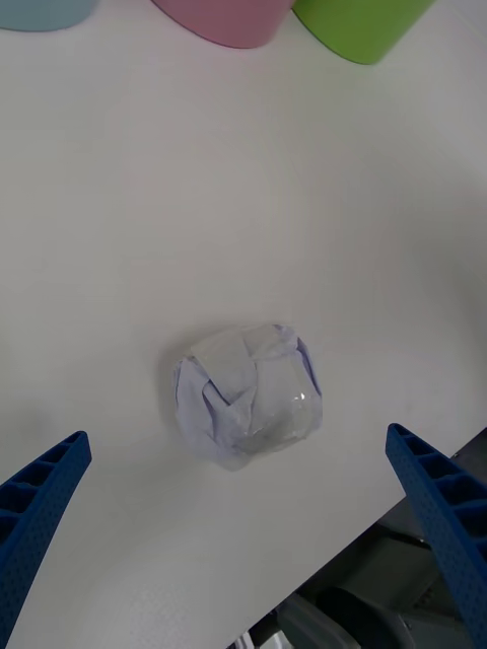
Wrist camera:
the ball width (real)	76 mm
